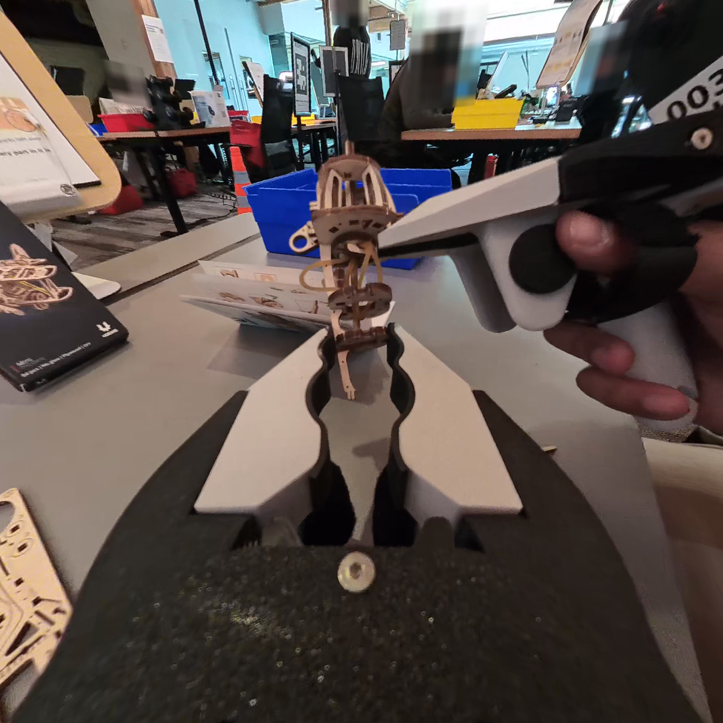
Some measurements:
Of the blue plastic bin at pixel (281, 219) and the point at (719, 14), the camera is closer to the point at (719, 14).
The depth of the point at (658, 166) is 9.7 cm.
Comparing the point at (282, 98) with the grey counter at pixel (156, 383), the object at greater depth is the point at (282, 98).
